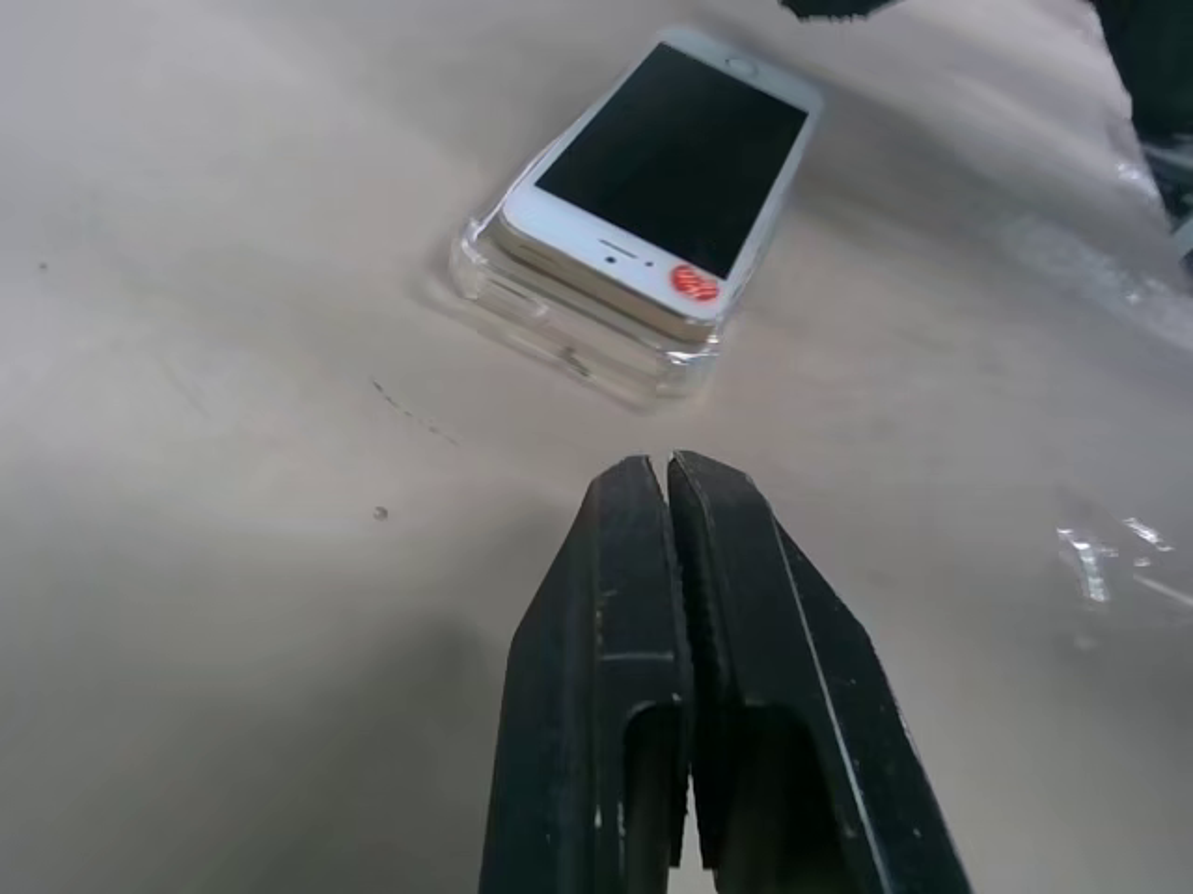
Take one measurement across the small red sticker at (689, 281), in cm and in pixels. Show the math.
Physical size: about 1.1 cm
Endpoints: (671, 272), (716, 294)
Size in pixels = sqrt((716 - 671)^2 + (294 - 272)^2) = 50 px
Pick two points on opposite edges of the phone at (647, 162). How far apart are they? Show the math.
Physical size: about 5.3 cm
Endpoints: (574, 125), (772, 226)
Size in pixels = sqrt((772 - 574)^2 + (226 - 125)^2) = 222 px
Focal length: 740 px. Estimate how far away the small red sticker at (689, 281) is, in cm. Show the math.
Distance = focal length * physical size / size in pixels = 740 * 1.1 / 50 = 16.3 cm
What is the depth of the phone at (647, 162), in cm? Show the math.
Distance = focal length * physical size / size in pixels = 740 * 5.3 / 222 = 17.7 cm
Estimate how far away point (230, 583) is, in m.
0.100
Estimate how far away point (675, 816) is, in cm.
6.2
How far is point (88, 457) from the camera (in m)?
0.105
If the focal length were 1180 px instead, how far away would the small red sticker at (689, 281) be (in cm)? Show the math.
Distance = focal length * physical size / size in pixels = 1180 * 1.1 / 50 = 26.0 cm
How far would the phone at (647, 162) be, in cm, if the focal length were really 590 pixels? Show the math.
Distance = focal length * physical size / size in pixels = 590 * 5.3 / 222 = 14.1 cm
